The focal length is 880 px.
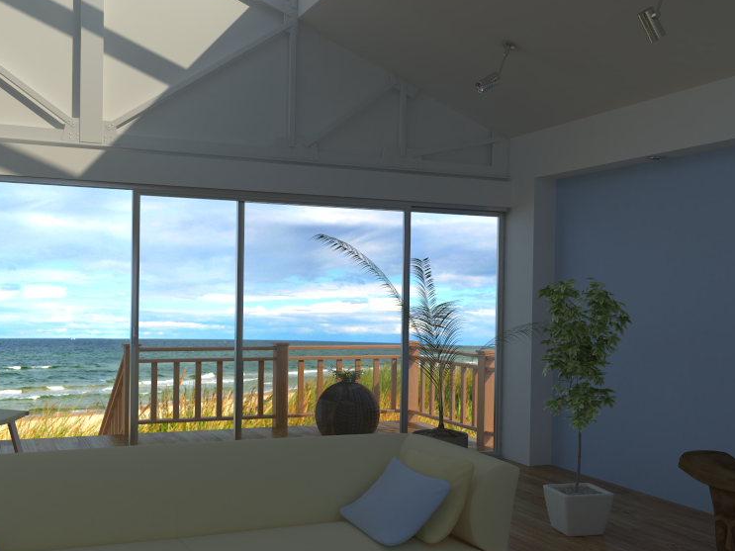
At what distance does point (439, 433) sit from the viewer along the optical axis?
5.77 metres

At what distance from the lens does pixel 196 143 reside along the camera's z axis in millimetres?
5999

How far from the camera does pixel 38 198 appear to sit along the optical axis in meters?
11.8

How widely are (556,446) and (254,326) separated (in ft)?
8.16

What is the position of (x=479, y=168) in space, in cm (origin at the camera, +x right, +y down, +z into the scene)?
(88, -84, 691)

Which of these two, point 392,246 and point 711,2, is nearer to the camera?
point 711,2

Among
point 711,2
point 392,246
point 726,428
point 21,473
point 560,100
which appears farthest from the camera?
point 392,246

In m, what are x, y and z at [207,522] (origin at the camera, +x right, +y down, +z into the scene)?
(-0.64, 0.99, 3.48)

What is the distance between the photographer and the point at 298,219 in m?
6.32

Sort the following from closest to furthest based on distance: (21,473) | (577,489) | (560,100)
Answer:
(21,473)
(577,489)
(560,100)

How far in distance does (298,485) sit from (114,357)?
356 inches

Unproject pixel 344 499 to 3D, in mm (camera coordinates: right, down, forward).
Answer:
(-98, 958, 3730)

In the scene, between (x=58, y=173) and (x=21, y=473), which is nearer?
(x=21, y=473)

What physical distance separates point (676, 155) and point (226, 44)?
10.2 feet

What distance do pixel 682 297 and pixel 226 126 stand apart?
128 inches

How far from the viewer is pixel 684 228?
554cm

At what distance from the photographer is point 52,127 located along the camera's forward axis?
18.6 feet

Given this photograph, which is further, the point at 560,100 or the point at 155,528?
the point at 560,100

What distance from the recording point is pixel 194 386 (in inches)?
236

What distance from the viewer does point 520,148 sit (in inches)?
271

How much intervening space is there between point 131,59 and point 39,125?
0.75 metres

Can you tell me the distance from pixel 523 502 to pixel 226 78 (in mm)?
3479

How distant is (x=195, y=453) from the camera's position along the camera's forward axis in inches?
142
